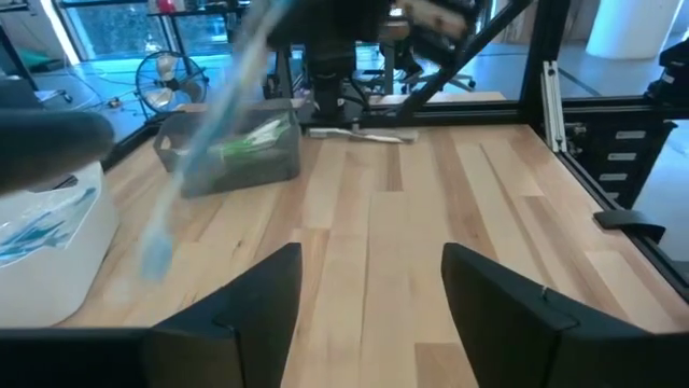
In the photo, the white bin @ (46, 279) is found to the left of the gripper.
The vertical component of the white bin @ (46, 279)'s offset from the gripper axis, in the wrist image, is 12 centimetres down.
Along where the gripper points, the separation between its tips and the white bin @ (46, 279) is 16 centimetres.
